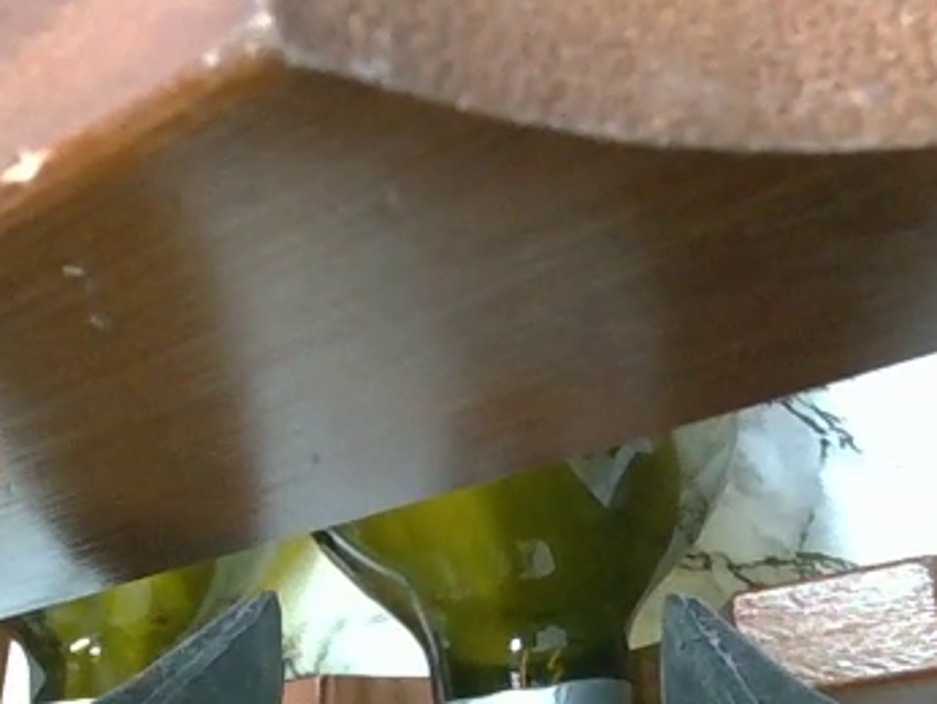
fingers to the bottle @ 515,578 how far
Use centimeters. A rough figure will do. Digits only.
1
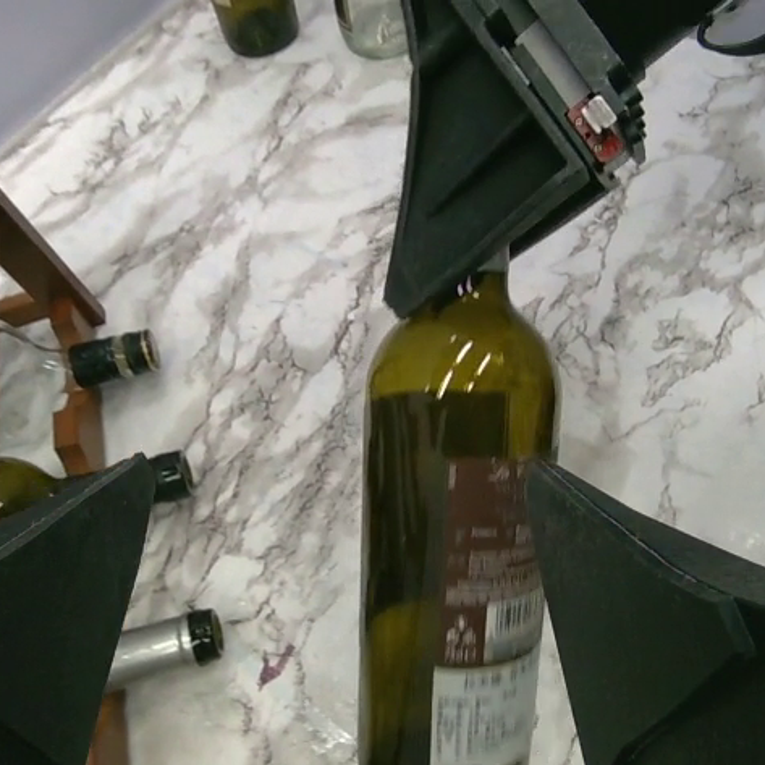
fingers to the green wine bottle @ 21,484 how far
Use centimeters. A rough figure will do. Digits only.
29
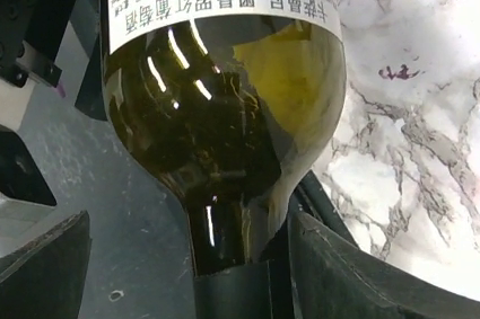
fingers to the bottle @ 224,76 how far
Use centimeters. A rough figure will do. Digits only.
6
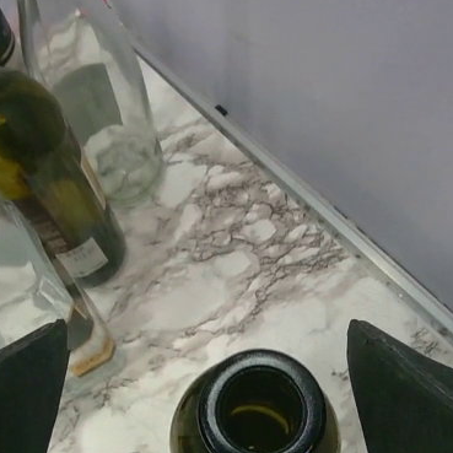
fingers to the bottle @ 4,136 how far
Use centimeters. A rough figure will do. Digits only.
19
